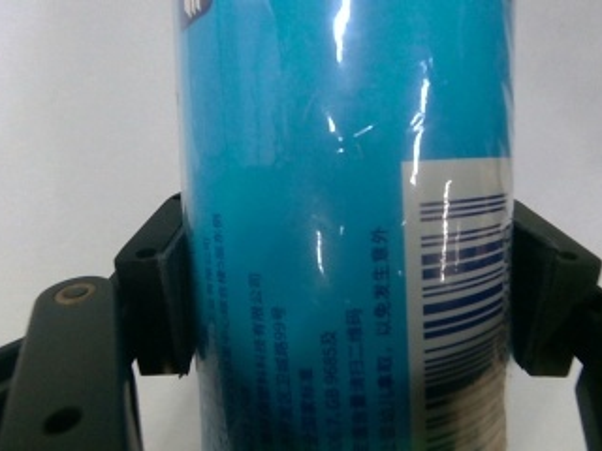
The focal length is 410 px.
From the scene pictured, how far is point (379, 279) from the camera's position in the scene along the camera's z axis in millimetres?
64

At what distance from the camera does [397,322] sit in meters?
0.07

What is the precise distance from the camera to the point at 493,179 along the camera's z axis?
6.8 cm

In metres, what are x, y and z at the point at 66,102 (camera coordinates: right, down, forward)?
(-0.087, -0.046, 0.153)

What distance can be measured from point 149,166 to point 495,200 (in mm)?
125

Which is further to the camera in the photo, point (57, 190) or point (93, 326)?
point (57, 190)

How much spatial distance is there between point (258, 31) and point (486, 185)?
44 millimetres

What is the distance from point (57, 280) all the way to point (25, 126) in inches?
2.29

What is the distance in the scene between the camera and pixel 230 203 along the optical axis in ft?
0.23

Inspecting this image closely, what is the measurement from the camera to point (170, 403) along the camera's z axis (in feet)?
0.51

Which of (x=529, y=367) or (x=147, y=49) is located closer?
(x=529, y=367)

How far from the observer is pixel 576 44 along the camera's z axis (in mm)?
159

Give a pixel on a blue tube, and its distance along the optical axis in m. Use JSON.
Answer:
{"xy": [341, 233], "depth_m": 0.064}

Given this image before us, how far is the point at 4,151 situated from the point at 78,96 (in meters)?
0.03

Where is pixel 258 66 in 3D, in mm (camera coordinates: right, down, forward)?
(-6, -24, 63)

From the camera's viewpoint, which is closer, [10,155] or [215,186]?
[215,186]

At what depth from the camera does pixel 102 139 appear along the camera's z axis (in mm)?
153

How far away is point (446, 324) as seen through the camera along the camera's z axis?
0.07 meters
